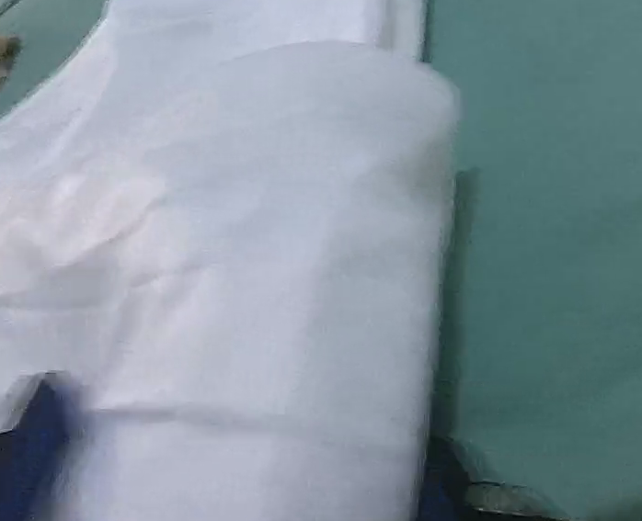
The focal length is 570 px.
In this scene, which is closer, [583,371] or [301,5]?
[583,371]

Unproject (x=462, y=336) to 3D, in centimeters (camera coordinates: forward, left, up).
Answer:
(11.1, -2.9, -1.5)

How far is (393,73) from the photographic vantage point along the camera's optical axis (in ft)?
0.406

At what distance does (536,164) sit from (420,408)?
0.064 metres

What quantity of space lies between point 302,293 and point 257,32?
0.129 metres

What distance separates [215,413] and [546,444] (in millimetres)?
60

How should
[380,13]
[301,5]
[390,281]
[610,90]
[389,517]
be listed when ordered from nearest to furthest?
[389,517] → [390,281] → [610,90] → [380,13] → [301,5]

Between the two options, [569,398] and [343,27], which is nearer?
[569,398]

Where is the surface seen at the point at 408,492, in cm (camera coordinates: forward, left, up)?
(8.6, -1.5, -3.7)

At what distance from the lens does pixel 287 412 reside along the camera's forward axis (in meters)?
0.090

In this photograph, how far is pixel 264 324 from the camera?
0.100m

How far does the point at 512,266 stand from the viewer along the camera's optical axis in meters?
0.114

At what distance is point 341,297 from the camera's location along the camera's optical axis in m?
0.100

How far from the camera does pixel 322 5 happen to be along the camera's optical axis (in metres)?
0.180

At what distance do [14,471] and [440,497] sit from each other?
0.073 meters

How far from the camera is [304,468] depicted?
0.084 m

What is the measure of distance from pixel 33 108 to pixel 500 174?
0.215 m

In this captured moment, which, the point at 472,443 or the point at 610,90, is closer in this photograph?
the point at 472,443

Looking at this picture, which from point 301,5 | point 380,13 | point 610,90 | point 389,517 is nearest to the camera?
point 389,517

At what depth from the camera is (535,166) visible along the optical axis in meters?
0.123

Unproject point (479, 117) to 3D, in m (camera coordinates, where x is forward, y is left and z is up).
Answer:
(0.138, -0.042, 0.036)

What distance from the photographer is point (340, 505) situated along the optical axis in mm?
82
